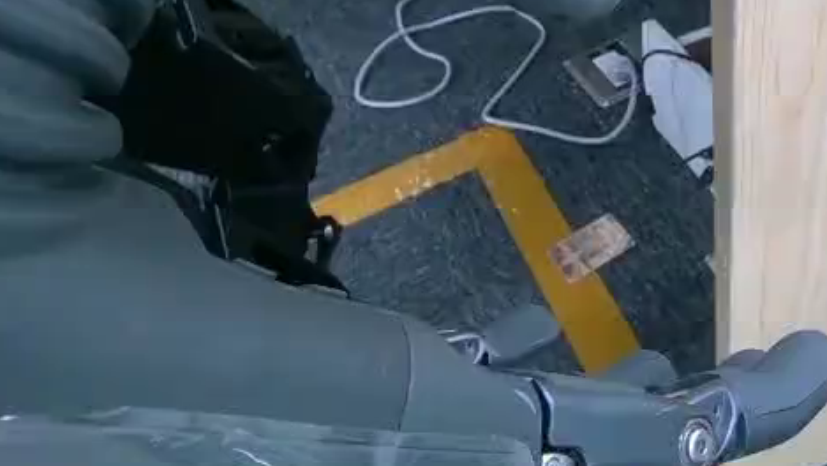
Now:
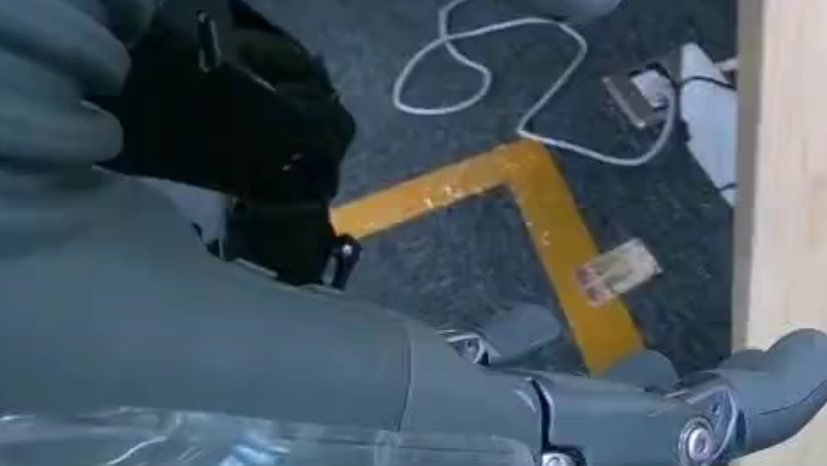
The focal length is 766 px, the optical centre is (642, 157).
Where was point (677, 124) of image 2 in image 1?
[641, 100]
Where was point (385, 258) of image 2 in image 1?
[360, 249]
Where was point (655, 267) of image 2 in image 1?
[628, 240]
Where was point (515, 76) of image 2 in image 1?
[476, 65]
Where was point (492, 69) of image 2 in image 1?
[452, 59]
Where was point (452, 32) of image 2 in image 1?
[409, 25]
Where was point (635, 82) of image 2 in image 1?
[596, 63]
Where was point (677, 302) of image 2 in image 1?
[653, 273]
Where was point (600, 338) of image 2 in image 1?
[579, 313]
